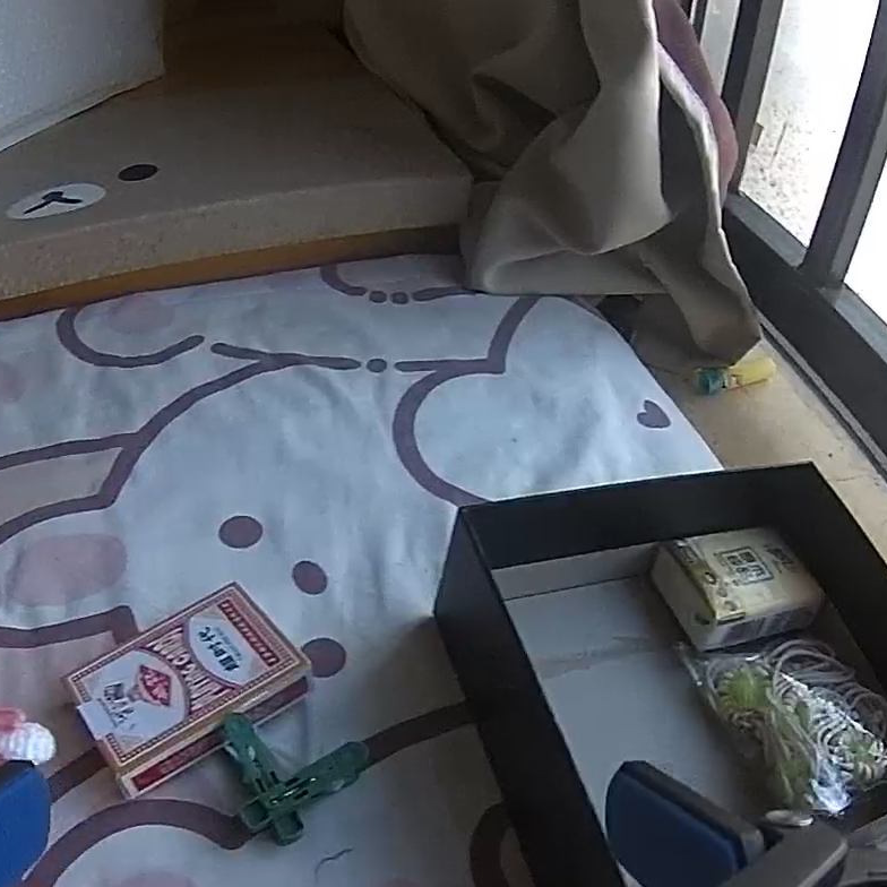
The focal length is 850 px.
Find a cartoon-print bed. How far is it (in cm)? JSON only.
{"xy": [215, 424], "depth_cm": 46.0}
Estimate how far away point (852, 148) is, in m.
0.409
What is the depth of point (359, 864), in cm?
30.9
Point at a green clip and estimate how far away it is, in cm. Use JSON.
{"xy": [289, 783], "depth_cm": 30.8}
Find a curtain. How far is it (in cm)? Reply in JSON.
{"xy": [509, 29], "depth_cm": 52.3}
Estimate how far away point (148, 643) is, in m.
0.349
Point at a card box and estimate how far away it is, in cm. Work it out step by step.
Position in the image: (188, 686)
Endpoints: (95, 741), (280, 631)
Apparent size = sqrt((280 - 95)**2 + (741 - 631)**2) = 215 px
Physical size ~ 8.7 cm
Depth = focal length * physical size / apparent size = 850 * 8.7 / 215 = 34.4 cm
